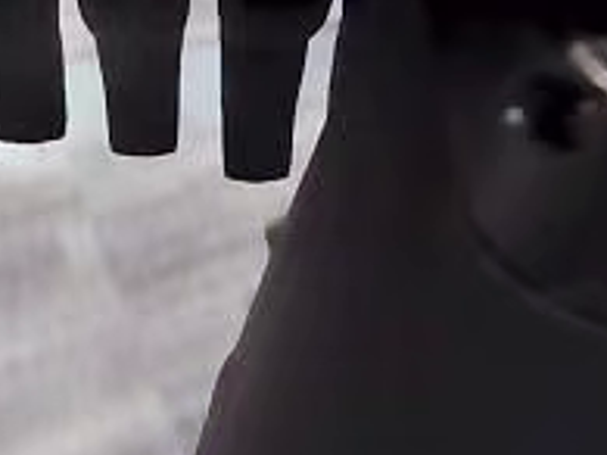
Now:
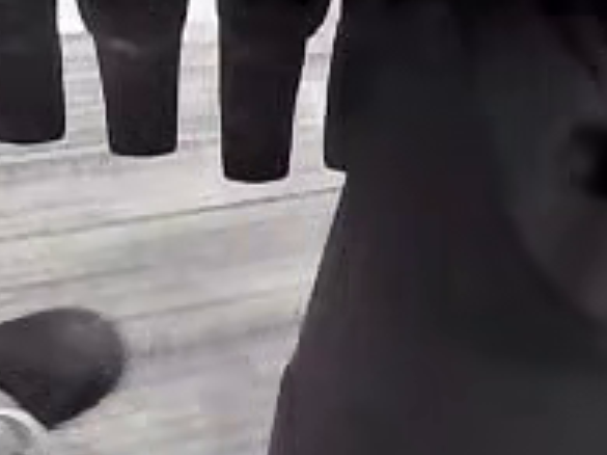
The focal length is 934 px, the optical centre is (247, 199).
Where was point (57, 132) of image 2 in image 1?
on the gripper
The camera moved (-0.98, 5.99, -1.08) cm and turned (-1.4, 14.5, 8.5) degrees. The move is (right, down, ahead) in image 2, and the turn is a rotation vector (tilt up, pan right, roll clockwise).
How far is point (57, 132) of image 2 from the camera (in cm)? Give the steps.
Same point in image 1: it moves with the camera, so can't triangulate
Depth ≈ 7.2 cm
